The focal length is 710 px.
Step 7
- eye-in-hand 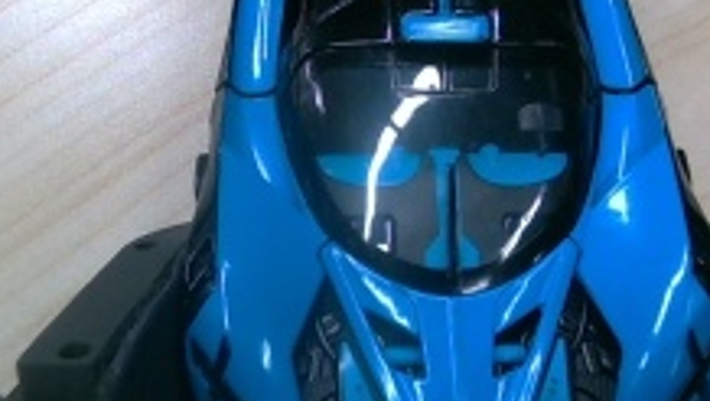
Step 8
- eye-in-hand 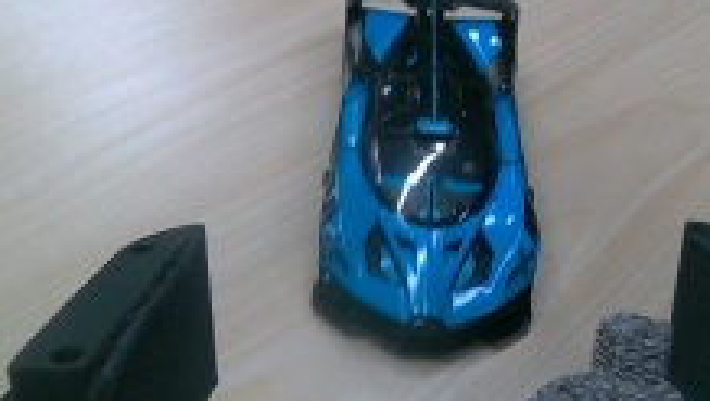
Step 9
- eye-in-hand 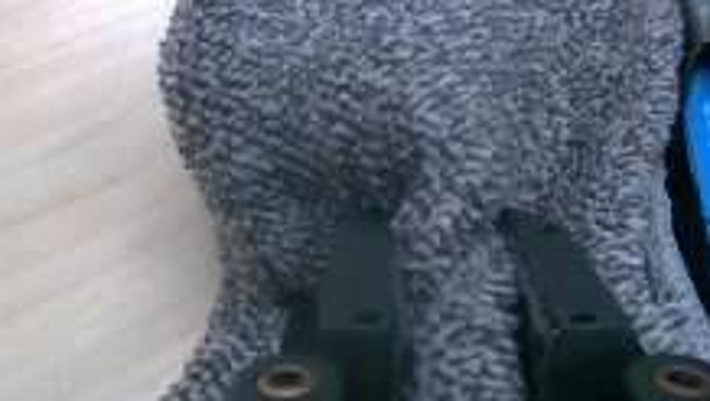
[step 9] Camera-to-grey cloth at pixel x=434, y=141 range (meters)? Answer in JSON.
{"value_m": 0.086}
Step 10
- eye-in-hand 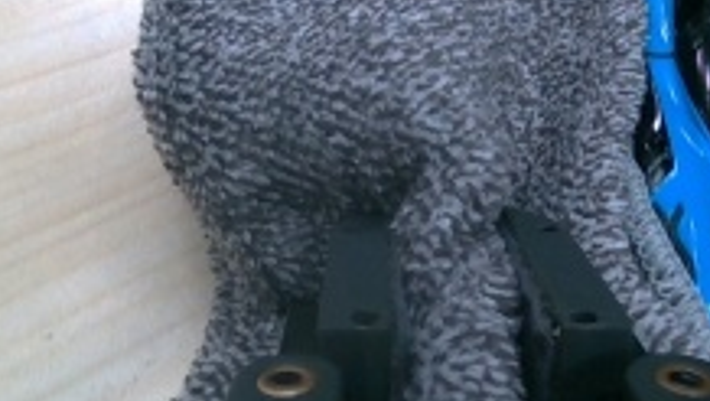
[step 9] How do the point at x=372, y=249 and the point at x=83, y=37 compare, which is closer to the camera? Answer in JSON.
{"value": "point at x=372, y=249"}
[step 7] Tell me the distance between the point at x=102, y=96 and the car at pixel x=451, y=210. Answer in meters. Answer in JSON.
{"value_m": 0.083}
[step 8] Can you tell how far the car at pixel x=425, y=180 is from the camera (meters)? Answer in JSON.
{"value_m": 0.223}
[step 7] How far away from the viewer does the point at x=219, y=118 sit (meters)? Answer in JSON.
{"value_m": 0.092}
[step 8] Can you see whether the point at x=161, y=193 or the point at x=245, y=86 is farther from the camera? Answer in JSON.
{"value": "point at x=245, y=86"}
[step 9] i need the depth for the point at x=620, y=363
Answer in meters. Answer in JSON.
{"value_m": 0.069}
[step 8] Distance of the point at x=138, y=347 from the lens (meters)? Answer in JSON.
{"value_m": 0.070}
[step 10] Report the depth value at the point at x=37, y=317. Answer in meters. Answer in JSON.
{"value_m": 0.123}
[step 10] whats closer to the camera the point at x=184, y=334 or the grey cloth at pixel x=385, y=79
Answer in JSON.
{"value": "grey cloth at pixel x=385, y=79"}
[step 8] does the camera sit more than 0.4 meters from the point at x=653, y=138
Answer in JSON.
{"value": false}
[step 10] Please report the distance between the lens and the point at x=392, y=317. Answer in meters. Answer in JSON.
{"value_m": 0.071}
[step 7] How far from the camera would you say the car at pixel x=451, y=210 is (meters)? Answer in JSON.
{"value_m": 0.081}
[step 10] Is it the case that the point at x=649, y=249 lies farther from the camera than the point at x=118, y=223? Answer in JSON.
{"value": false}
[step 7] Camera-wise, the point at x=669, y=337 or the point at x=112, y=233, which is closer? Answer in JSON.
{"value": "point at x=669, y=337"}
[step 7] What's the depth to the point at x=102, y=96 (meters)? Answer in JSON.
{"value_m": 0.135}
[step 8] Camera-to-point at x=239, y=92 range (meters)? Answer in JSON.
{"value_m": 0.287}
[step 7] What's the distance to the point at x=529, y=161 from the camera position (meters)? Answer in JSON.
{"value_m": 0.083}
